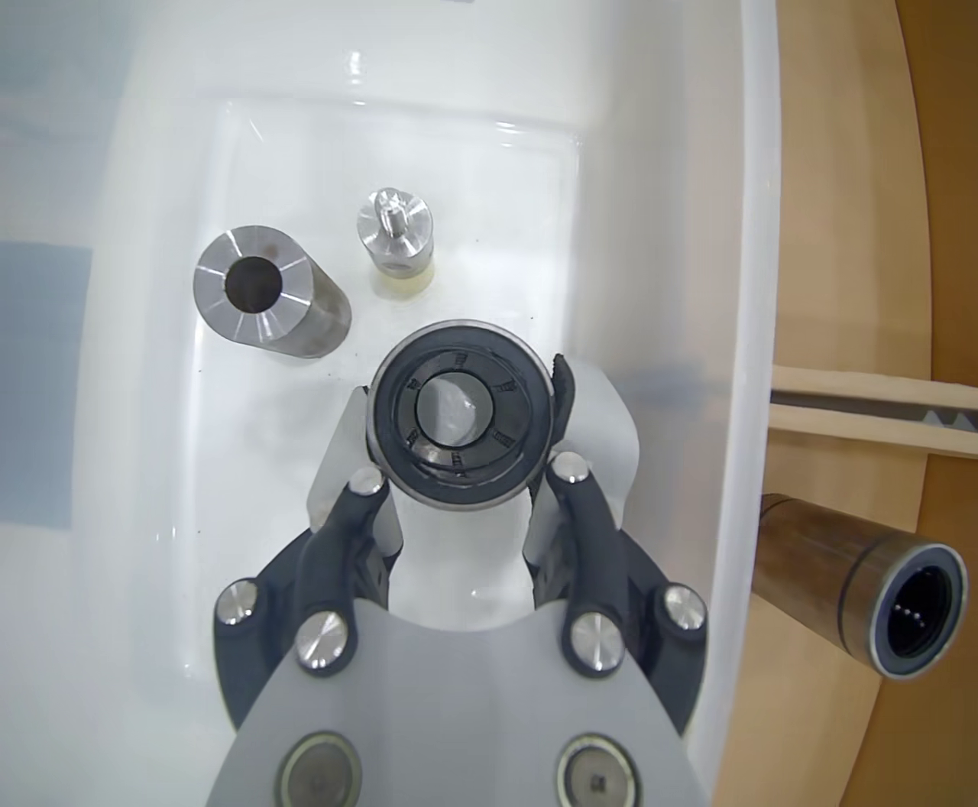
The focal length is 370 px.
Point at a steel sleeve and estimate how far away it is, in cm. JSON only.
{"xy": [264, 296], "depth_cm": 12.2}
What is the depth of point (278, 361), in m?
0.16
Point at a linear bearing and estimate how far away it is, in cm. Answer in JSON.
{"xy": [863, 587], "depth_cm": 11.3}
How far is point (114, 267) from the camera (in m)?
0.15
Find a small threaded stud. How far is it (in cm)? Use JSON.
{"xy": [397, 228], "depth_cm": 11.8}
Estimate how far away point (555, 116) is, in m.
0.17
